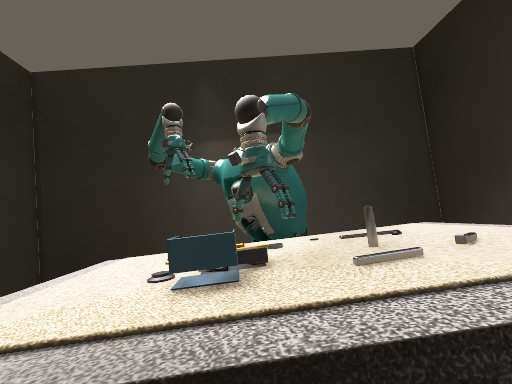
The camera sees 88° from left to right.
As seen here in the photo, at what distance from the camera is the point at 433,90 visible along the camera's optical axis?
2.660 m

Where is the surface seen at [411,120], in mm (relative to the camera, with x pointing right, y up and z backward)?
(1633, 751, -2800)

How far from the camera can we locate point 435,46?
8.458 ft

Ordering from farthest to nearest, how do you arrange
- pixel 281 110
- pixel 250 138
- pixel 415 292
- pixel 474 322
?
1. pixel 281 110
2. pixel 250 138
3. pixel 415 292
4. pixel 474 322

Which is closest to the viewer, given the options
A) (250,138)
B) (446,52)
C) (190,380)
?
(190,380)

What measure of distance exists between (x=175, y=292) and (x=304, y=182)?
2.371m

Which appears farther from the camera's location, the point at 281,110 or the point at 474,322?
the point at 281,110

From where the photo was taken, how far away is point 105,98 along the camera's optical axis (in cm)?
259.6

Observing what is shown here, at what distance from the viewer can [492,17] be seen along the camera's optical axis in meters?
2.018

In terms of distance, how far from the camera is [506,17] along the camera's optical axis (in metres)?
1.920

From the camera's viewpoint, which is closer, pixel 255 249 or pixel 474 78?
pixel 255 249

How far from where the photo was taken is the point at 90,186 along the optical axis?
8.242 feet

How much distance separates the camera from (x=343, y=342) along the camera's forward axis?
20.6cm

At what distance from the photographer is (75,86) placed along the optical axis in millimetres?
2586

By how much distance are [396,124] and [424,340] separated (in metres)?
3.023

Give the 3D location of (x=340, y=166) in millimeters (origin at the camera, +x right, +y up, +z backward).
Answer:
(856, 258, -2701)

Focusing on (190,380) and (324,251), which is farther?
(324,251)

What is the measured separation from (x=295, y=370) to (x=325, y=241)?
57.3 centimetres

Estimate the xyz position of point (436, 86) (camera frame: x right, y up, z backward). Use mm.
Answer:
(1772, 1036, -2618)

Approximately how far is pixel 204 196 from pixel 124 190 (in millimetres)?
754

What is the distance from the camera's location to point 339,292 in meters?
0.299

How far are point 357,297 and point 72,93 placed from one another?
315.4cm

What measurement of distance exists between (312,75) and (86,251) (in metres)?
2.793
